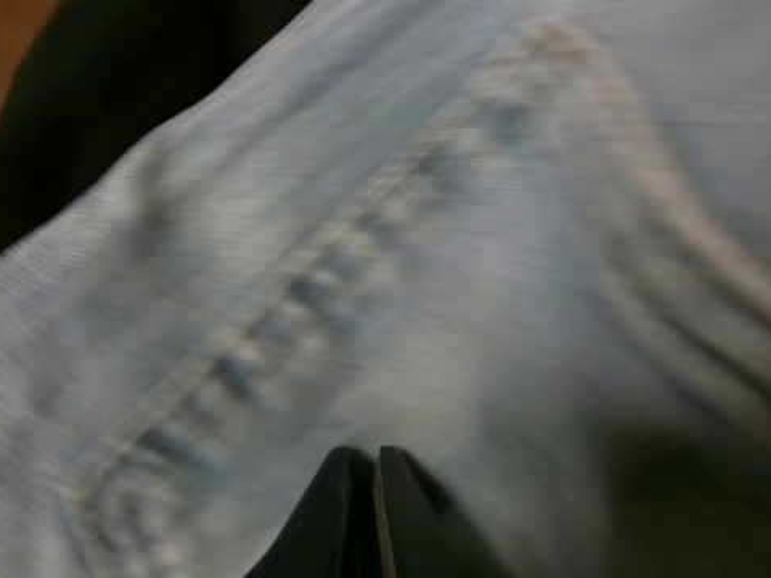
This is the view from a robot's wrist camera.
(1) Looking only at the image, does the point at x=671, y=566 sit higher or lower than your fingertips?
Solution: lower
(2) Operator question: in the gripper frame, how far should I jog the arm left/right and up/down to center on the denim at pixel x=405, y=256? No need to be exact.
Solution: right by 1 cm / up by 3 cm
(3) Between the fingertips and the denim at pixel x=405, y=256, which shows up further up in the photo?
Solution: the denim at pixel x=405, y=256
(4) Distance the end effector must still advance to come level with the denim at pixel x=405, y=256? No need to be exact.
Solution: 3 cm
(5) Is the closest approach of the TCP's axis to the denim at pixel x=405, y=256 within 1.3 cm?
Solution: no
